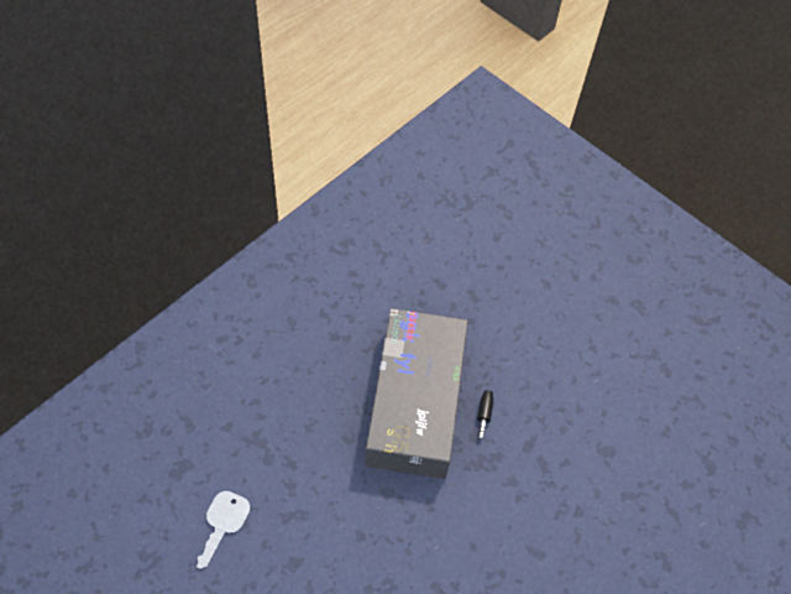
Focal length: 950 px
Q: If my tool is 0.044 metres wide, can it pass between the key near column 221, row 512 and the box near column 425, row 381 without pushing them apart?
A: Yes.
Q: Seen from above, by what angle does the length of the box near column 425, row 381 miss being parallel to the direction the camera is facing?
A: Around 4 degrees.
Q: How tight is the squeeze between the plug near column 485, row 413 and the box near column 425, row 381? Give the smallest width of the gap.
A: Around 0.016 metres.
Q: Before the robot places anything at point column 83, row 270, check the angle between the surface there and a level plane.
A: Around 90 degrees.
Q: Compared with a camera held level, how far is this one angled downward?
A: Around 59 degrees.
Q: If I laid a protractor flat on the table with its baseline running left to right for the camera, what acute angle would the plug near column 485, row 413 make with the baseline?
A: Around 78 degrees.
